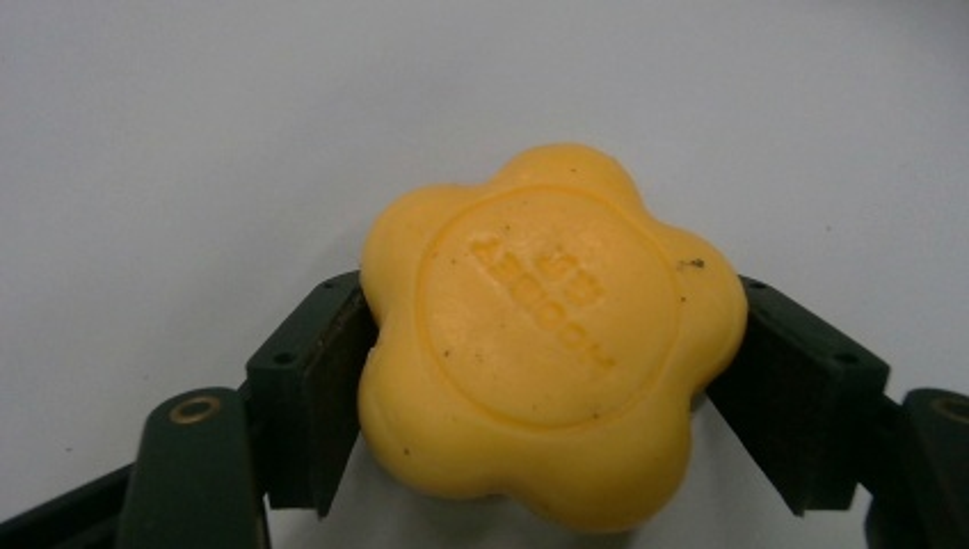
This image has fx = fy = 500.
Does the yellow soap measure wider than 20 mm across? yes
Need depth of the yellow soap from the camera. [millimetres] 68 mm
